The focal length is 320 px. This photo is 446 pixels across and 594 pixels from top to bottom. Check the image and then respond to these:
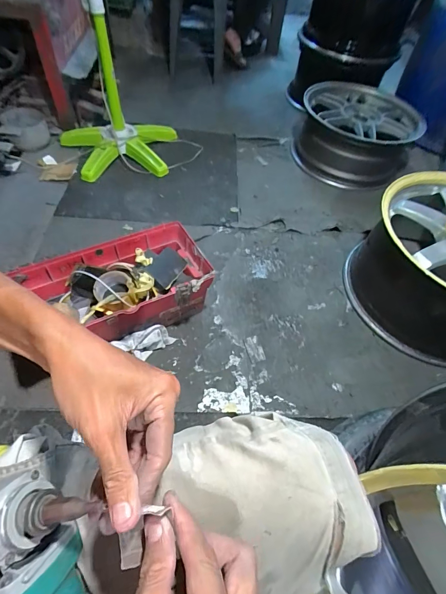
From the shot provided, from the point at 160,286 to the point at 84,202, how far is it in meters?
0.580

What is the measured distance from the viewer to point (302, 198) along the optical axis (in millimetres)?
1199

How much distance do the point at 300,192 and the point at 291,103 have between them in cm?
73.9

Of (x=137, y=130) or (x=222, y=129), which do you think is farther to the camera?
(x=222, y=129)

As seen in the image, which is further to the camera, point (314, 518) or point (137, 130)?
point (137, 130)

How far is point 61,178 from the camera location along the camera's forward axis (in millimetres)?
1188

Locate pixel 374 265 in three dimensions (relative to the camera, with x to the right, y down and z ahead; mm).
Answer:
(430, -88, 920)

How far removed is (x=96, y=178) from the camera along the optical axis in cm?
119.0

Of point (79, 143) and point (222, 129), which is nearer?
point (79, 143)

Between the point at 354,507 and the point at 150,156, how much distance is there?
1285 mm

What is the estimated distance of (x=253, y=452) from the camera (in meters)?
0.274

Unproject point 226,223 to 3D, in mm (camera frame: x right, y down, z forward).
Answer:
(11, -251, 1101)

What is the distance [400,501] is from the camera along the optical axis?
318mm

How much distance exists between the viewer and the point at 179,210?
1.094 metres

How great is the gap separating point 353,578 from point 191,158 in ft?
4.280

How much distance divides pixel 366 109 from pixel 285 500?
4.647ft

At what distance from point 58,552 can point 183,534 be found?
122mm

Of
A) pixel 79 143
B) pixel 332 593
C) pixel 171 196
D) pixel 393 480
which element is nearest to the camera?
pixel 393 480

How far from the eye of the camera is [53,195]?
1.145 meters

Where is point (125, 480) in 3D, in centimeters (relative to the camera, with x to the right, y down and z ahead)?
(-6.3, 12.0, 21.0)

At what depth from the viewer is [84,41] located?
1315 mm

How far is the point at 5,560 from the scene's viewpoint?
0.749ft

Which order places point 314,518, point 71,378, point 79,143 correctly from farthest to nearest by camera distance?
point 79,143 > point 314,518 > point 71,378
